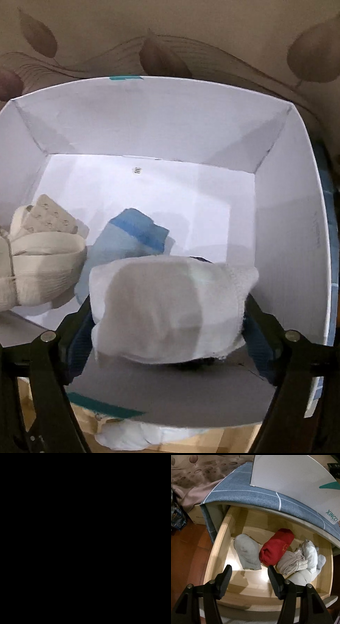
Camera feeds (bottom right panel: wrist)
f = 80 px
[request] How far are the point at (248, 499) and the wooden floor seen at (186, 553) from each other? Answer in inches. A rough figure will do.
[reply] 26 in.
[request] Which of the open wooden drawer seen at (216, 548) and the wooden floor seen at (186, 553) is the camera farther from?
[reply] The wooden floor.
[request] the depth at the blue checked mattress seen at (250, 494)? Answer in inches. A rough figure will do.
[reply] 5 in.
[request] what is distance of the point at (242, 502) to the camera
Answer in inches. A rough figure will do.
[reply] 4 in.
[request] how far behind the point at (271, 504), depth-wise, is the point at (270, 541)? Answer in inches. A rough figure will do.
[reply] 3 in.
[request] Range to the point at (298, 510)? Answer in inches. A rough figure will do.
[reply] 5 in.
